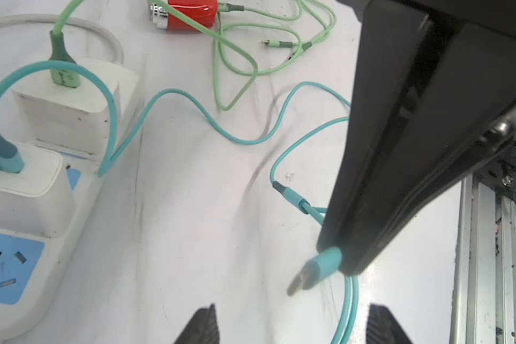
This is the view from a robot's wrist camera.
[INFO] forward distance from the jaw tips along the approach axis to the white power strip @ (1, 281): 8 centimetres
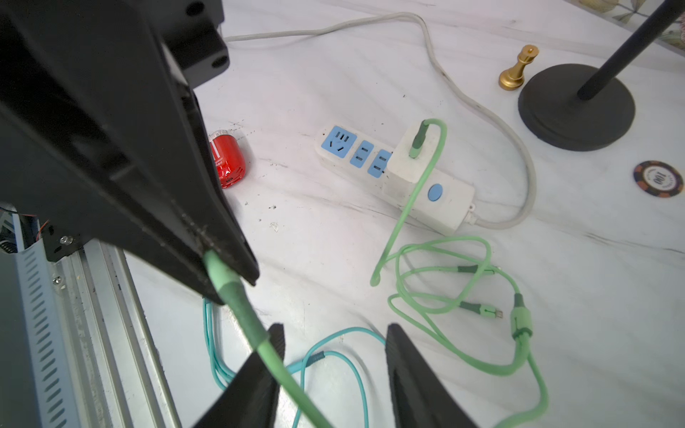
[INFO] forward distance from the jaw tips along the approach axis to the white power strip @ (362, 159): 21 centimetres
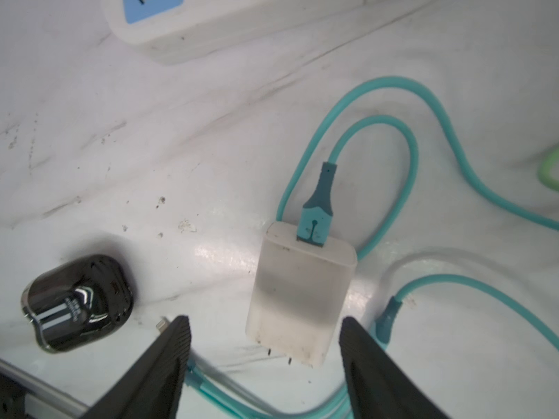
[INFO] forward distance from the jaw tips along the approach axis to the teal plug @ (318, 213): 3 centimetres
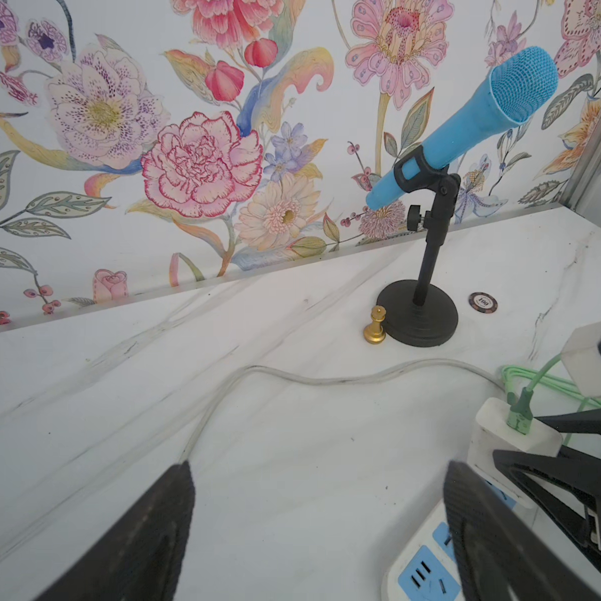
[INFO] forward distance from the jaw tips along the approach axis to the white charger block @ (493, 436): 12 centimetres
